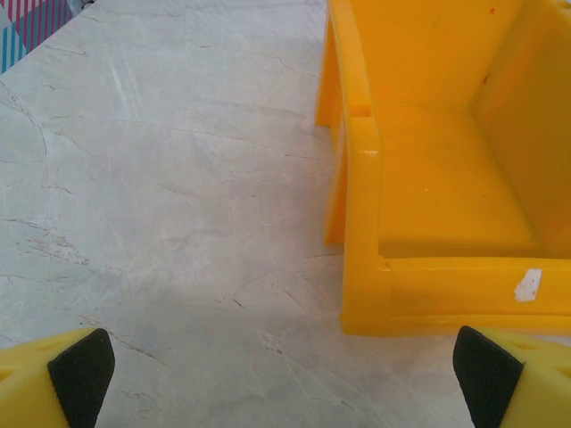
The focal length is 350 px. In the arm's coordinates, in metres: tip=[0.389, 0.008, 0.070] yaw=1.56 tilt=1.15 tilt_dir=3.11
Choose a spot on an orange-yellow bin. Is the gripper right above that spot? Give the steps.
Orange-yellow bin: at (444, 97)
Spot straight below the gripper: (276, 395)
Gap right in the picture ≈ 0.112 m
Gap up in the picture ≈ 0.180 m
Picture right, in the arm's axes = (cos(yaw), sin(yaw)) = (cos(1.56), sin(1.56)) = (0.011, 1.000)
Picture up, in the arm's axes = (-sin(yaw), cos(yaw)) = (-1.000, 0.011)
Move = gap right × picture right + gap up × picture up = 0.112 × (0.011, 1.000) + 0.180 × (-1.000, 0.011) = (-0.179, 0.114) m
Goal = tip + move = (0.389, 0.008) + (-0.179, 0.114) = (0.210, 0.122) m
Distance to move = √((-0.179)² + 0.114²) = 0.212 m
Lined up (within 0.02 m)? 0.212 ≥ 0.02, so no
